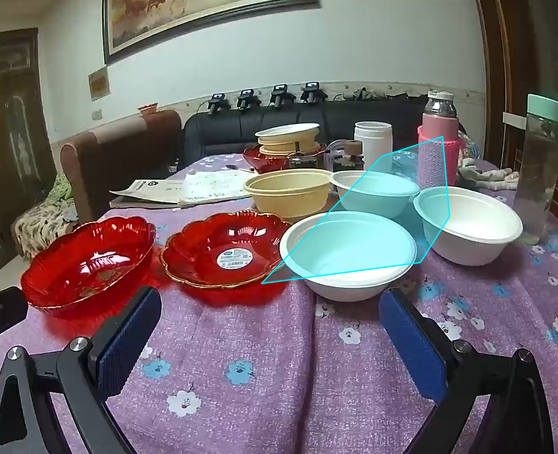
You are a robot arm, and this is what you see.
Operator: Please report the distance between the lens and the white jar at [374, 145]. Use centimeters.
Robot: The white jar at [374, 145] sits about 49.9 cm away.
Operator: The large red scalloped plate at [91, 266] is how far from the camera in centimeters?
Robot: The depth is 31.2 cm.
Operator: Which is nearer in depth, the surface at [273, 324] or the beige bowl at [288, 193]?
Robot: Looks like the surface at [273, 324].
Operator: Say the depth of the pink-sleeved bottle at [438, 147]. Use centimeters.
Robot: Close to 36.9 cm.
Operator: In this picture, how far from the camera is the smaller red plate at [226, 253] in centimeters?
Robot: About 32.9 cm from the camera.
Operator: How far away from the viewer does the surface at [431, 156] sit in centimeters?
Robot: About 38.8 cm.
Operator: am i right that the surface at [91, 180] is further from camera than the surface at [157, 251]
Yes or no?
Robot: yes
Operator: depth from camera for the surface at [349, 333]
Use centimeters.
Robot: Looks like 20.7 cm.
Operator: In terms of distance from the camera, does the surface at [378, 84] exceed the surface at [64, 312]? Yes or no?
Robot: yes
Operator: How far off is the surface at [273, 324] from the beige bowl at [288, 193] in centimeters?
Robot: About 17.7 cm, straight-line.
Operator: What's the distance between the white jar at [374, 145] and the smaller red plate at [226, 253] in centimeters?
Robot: They're about 37.0 cm apart.
